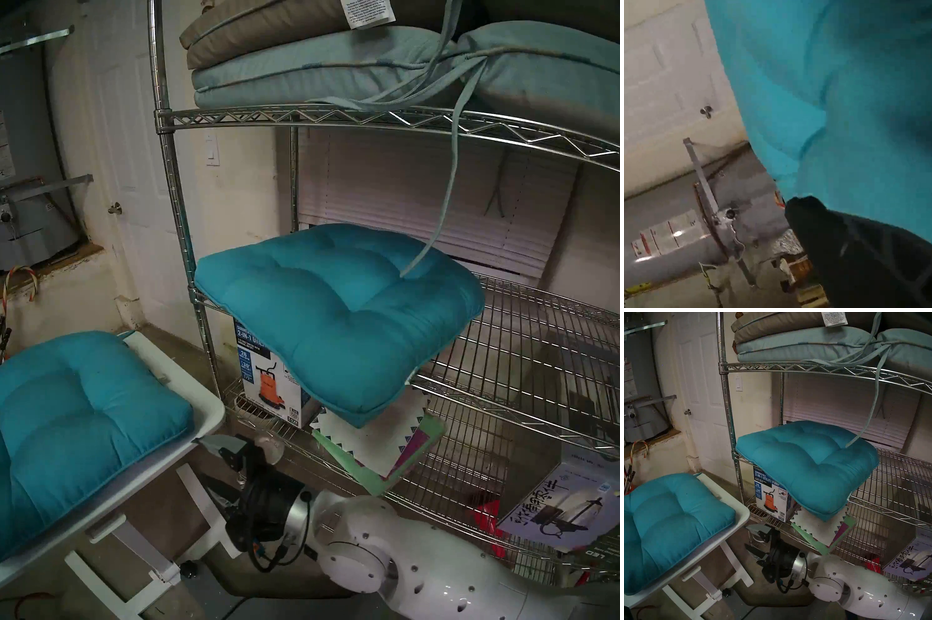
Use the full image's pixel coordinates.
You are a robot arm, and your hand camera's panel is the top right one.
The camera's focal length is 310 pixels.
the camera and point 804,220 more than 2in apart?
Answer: Yes.
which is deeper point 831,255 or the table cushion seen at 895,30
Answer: table cushion seen at 895,30
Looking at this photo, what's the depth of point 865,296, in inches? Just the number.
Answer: 3.4
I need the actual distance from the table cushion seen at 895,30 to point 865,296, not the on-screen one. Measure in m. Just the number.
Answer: 0.122
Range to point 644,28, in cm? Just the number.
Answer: 117.6
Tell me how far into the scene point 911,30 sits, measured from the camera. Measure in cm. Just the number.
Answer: 15.2
